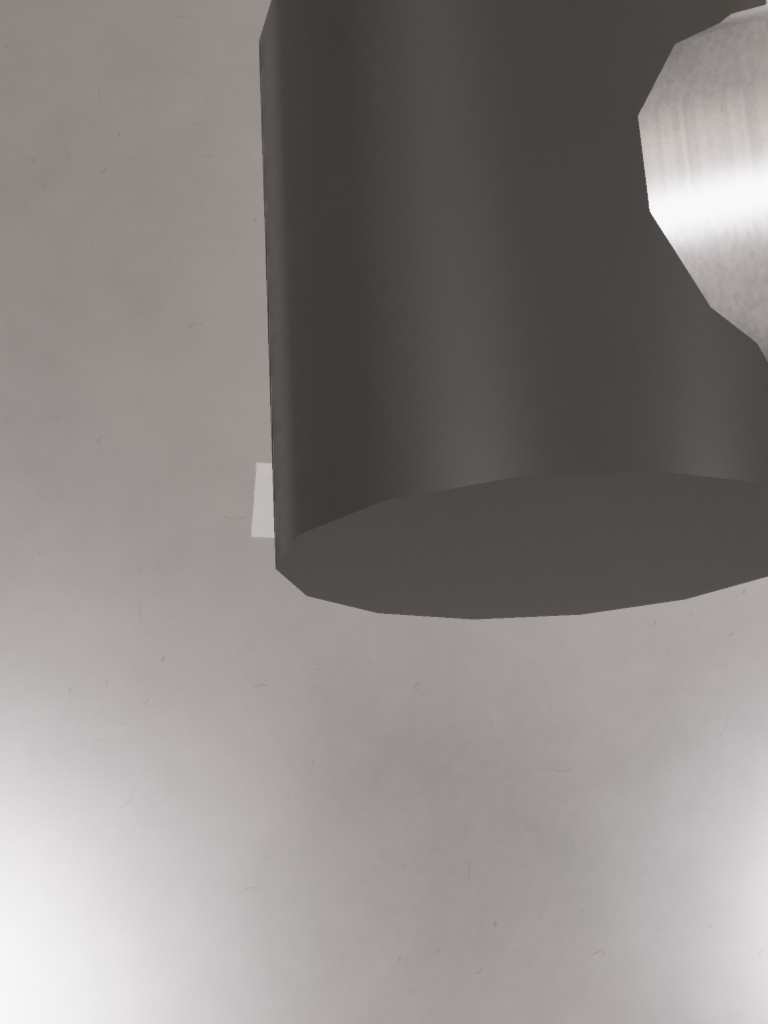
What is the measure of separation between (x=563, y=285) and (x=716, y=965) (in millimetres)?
596

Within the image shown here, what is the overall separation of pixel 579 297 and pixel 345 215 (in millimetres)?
48

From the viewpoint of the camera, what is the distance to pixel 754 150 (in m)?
0.29

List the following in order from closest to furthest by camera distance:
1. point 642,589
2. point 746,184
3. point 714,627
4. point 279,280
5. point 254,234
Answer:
1. point 746,184
2. point 279,280
3. point 642,589
4. point 714,627
5. point 254,234

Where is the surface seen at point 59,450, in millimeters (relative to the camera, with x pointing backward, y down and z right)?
(-886, -32, -169)

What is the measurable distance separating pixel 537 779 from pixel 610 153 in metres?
0.58

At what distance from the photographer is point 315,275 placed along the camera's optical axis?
31.5cm

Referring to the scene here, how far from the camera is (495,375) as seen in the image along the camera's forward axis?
28.6 centimetres

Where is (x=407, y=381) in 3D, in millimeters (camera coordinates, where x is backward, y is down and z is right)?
(-293, -22, 4)

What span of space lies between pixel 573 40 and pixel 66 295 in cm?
64.2

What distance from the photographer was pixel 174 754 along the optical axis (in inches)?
33.14

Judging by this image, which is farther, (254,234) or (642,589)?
(254,234)

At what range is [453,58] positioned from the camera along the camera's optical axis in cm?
30.5

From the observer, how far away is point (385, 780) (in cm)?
83.8

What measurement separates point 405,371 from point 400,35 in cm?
6.5

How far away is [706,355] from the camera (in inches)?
11.51

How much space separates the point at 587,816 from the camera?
2.734 ft

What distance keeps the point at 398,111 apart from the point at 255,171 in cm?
64.0

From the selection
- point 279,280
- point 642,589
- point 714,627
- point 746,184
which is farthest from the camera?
point 714,627

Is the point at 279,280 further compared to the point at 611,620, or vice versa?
the point at 611,620

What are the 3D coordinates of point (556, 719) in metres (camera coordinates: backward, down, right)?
(-0.847, 0.103, 0.086)

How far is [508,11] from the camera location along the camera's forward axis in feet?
1.00

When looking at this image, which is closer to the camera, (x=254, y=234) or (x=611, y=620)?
(x=611, y=620)
